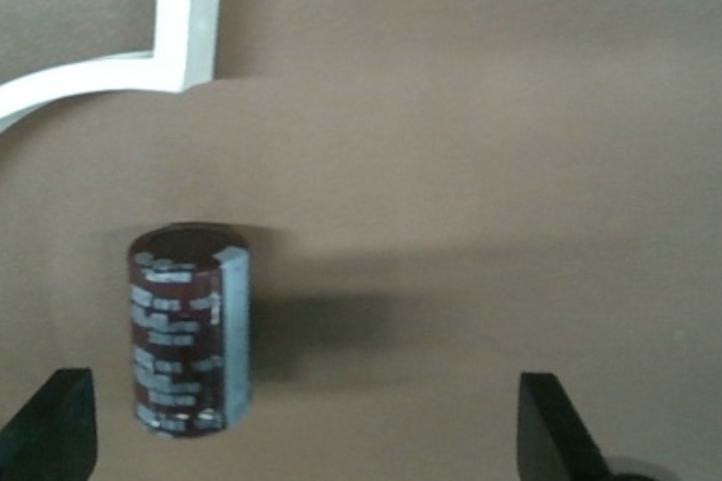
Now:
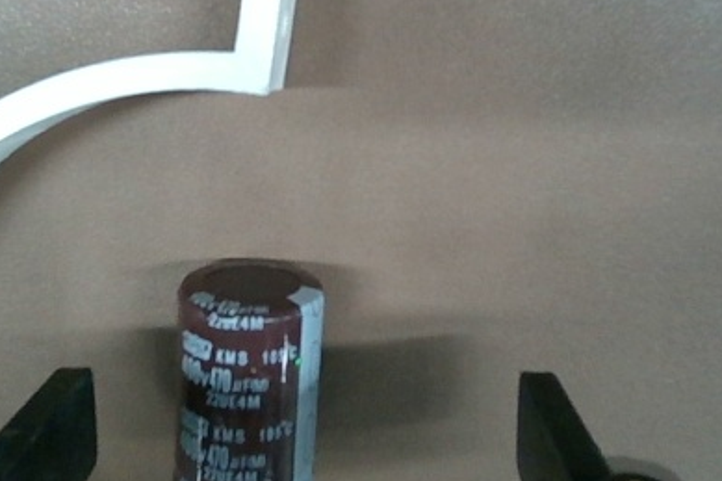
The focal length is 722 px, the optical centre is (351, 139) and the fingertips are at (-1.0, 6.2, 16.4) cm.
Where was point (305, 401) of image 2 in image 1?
[234, 339]
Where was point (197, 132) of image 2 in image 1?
[143, 118]
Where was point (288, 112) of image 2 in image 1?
[218, 99]
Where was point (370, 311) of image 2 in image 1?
[295, 264]
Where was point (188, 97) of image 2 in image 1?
[122, 94]
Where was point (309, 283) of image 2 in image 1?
[235, 243]
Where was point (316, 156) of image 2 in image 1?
[245, 136]
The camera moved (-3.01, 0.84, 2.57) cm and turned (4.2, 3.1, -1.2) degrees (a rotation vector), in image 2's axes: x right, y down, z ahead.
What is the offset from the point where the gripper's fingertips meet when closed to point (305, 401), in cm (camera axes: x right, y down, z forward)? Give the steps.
Same point in image 1: (234, 339)
Lens distortion: small
Without the rotation = (234, 339) rotated by (-4.2, -3.1, 1.2) degrees = (185, 397)
Parallax in x = 185 − 305 = -120 px
Pixels from centre = 185 − 351 = -166 px
Depth = (focal length × move right − pixels from centre × move ahead) ÷ parallax = (722 × (-3.01) − (-166) × 2.57) ÷ (-120) = (-2173.22 − (-426.62)) ÷ (-120) = -1746.6 ÷ (-120) = 14.6 cm
Right of the camera = (x − centre x) × depth ÷ focal length = (305 − 351) × 14.6 ÷ 722 = -0.9 cm
Down from the camera = (y − centre y) × depth ÷ focal length = (401 − 139) × 14.6 ÷ 722 = 5.3 cm
From the fingertips = (right, down, depth) − fingertips = (-0.9, 5.3, 14.6) − (-1.0, 6.2, 16.4) = (0.1, -0.9, -1.8) cm
Between the fingers? maybe
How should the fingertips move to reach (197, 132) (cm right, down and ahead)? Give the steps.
Same point in image 1: (143, 118)
Lens distortion: small
Without the rotation = (143, 118) rotated by (-4.2, -3.1, 1.2) degrees = (100, 166)
Parallax in x = 100 − 197 = -97 px
Pixels from centre = 100 − 351 = -251 px
Depth = (focal length × move right − pixels from centre × move ahead) ÷ parallax = (722 × (-3.01) − (-251) × 2.57) ÷ (-97) = (-2173.22 − (-645.07)) ÷ (-97) = -1528.15 ÷ (-97) = 15.8 cm
Right of the camera = (x − centre x) × depth ÷ focal length = (197 − 351) × 15.8 ÷ 722 = -3.4 cm
Down from the camera = (y − centre y) × depth ÷ focal length = (132 − 139) × 15.8 ÷ 722 = -0.2 cm
From the fingertips = (right, down, depth) − fingertips = (-3.4, -0.2, 15.8) − (-1.0, 6.2, 16.4) = (-2.4, -6.4, -0.6) cm
Between the fingers? no
